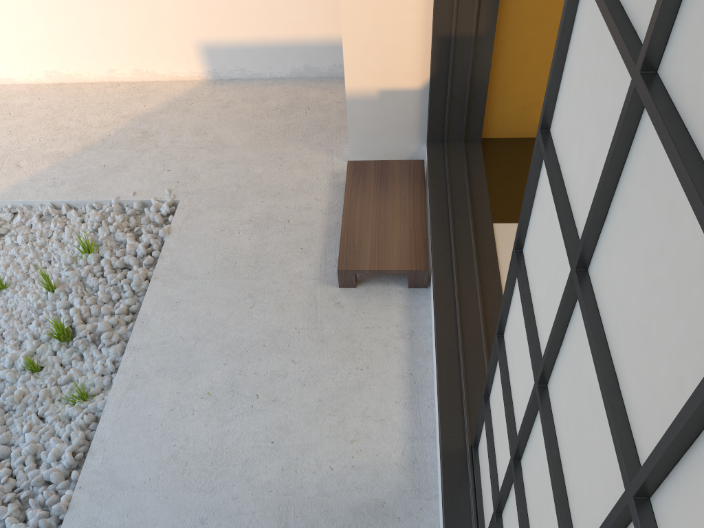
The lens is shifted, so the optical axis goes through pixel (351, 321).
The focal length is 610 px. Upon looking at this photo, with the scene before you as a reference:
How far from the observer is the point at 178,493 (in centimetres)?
189

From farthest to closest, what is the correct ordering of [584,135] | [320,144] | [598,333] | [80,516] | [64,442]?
[320,144], [64,442], [80,516], [584,135], [598,333]

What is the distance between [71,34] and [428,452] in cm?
304

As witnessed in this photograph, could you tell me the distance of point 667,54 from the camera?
0.54 m

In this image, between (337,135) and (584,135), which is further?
(337,135)

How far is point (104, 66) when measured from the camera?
3.49 metres

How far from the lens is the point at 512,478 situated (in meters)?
1.22

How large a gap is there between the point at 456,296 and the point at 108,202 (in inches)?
68.6

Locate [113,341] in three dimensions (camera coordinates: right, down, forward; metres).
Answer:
(-0.91, 0.08, 2.31)

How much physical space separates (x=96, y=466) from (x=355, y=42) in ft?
6.18

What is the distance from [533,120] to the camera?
2.70 meters

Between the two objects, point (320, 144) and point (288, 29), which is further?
point (288, 29)

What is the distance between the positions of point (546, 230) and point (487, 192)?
5.32ft

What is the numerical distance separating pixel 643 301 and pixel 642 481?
17cm

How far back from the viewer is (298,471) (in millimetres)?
1917

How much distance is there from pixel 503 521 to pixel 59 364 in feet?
5.65

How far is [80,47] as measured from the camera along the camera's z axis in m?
3.41

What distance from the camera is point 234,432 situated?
202 cm

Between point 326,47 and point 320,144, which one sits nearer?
point 320,144

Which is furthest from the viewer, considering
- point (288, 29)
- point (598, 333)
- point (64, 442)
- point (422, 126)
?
point (288, 29)

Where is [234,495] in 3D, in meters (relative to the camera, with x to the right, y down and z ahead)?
(-0.36, 0.54, 1.88)

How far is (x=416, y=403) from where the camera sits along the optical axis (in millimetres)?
2056

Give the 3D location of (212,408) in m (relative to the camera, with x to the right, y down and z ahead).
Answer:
(-0.48, 0.30, 2.08)
